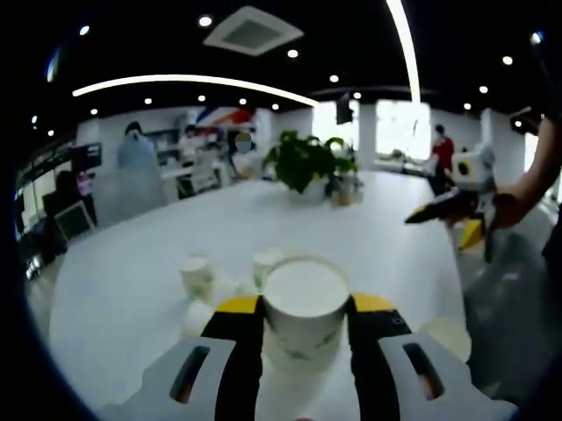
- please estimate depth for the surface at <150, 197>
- 75.3 cm
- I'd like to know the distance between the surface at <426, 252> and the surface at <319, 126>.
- 559.1 cm
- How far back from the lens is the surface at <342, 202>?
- 75.2 cm
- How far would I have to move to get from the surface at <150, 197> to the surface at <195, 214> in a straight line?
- 37.7 cm
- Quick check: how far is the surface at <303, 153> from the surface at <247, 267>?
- 44.4 cm
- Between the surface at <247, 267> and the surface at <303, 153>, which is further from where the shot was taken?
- The surface at <303, 153>
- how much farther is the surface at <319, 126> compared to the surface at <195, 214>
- 454.1 cm
